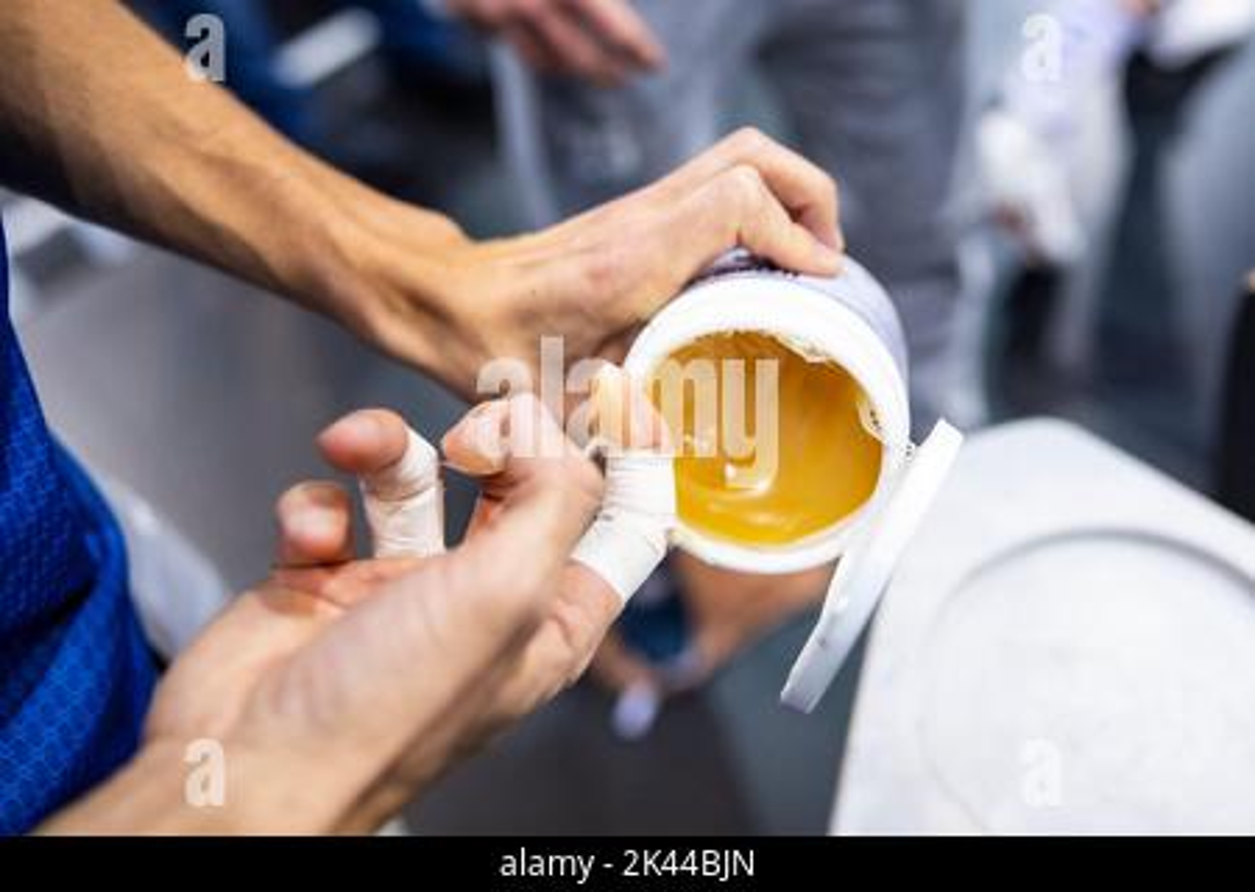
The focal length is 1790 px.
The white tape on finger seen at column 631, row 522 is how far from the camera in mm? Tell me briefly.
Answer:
It's about 457 mm away.
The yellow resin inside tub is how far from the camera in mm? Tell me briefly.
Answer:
It's about 505 mm away.
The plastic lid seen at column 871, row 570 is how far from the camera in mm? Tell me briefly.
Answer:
It's about 436 mm away.
